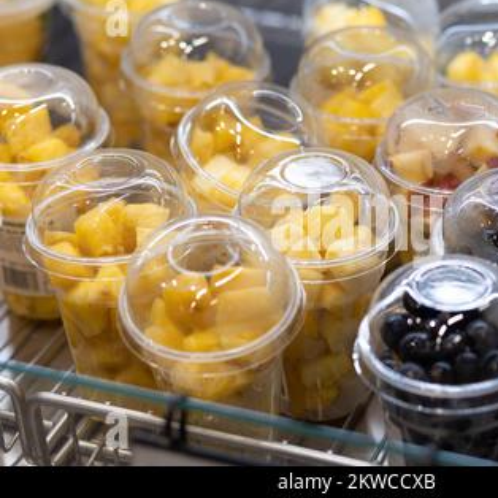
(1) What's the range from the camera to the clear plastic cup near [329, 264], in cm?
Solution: Roughly 100.1 cm.
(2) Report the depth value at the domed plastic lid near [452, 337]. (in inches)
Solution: Roughly 36.2 in.
